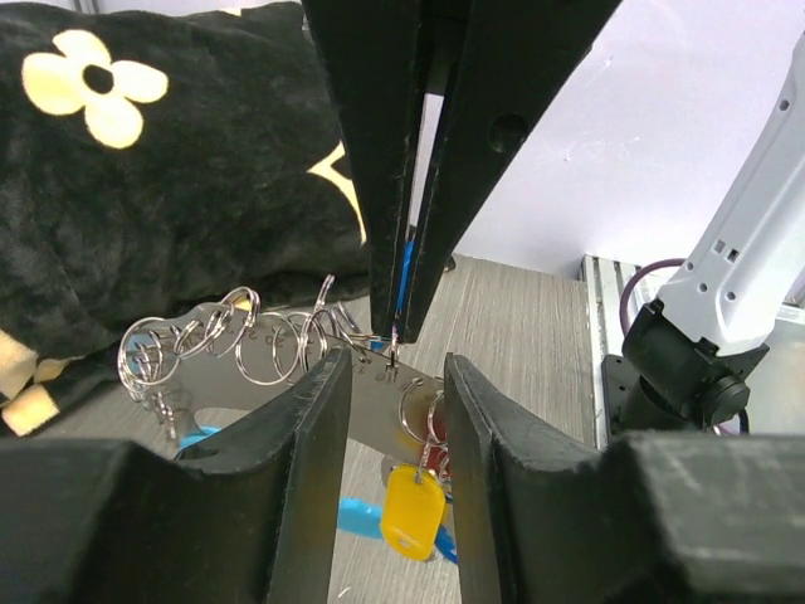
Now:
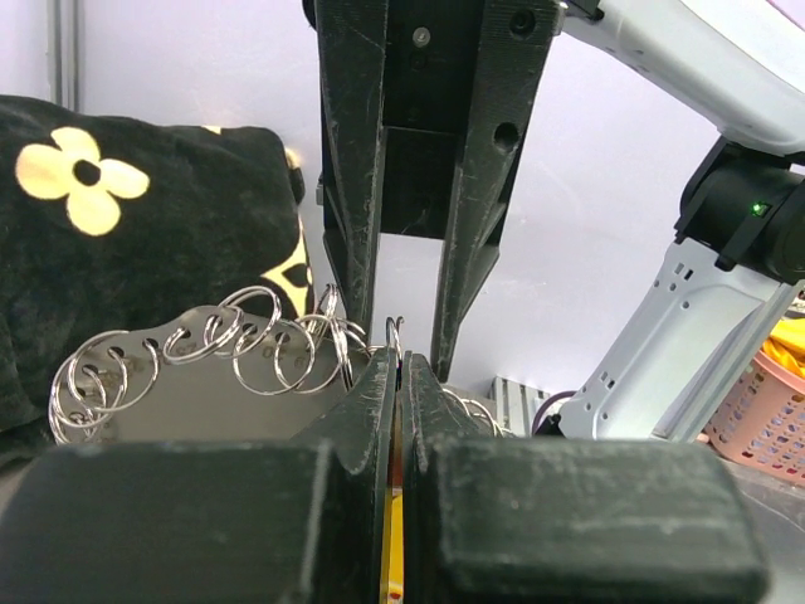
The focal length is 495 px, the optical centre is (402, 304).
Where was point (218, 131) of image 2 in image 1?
[238, 13]
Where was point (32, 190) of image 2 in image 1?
[45, 107]
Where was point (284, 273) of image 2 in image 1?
[333, 165]
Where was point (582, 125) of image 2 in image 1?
out of view
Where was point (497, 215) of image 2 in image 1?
moved
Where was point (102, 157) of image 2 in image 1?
[113, 60]
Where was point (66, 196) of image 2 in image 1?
[82, 109]
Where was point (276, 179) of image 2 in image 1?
[309, 59]
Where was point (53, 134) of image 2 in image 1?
[55, 39]
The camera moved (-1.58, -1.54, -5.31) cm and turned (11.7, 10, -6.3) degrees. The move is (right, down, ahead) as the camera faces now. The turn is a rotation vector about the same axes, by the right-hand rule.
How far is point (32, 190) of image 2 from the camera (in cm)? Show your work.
Match in image 1: (45, 107)
Lens distortion: small
With the camera's turn undone = (45, 107) rotated by (-11.7, -10, 6.3) degrees = (-51, 152)
Parallax in x = -51 − 32 = -83 px
Pixels from centre = -51 − 402 = -453 px
Depth = (focal length × move right − pixels from centre × move ahead) / parallax = (495 × (-1.58) − (-453) × (-5.31)) / (-83) = (-782.1 − 2405.43) / (-83) = -3187.53 / (-83) = 38.4 cm
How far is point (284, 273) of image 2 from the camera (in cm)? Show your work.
Match in image 1: (333, 165)
Lens distortion: small
With the camera's turn undone = (333, 165) rotated by (-11.7, -10, 6.3) degrees = (257, 255)
Parallax in x = 257 − 284 = -27 px
Pixels from centre = 257 − 402 = -145 px
Depth = (focal length × move right − pixels from centre × move ahead) / parallax = (495 × (-1.58) − (-145) × (-5.31)) / (-27) = (-782.1 − 769.95) / (-27) = -1552.05 / (-27) = 57.5 cm
